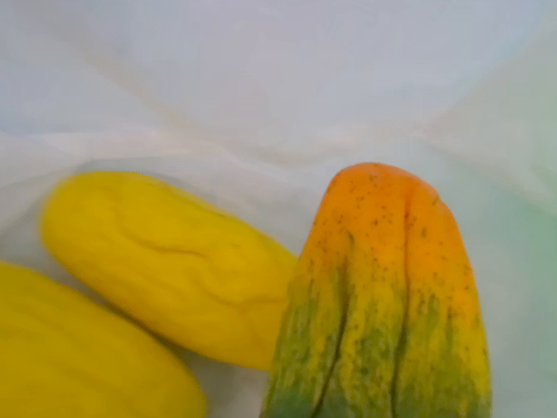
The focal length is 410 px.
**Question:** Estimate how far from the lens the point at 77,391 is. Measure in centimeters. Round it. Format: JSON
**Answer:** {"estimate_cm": 12}

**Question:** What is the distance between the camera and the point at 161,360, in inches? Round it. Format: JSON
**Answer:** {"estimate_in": 5}

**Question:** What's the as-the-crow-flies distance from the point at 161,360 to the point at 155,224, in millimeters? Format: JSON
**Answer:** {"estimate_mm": 42}

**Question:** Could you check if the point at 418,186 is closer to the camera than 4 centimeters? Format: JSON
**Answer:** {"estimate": false}

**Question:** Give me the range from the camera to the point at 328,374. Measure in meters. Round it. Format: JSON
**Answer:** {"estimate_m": 0.07}

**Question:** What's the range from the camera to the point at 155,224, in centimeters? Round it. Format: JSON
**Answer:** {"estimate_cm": 14}

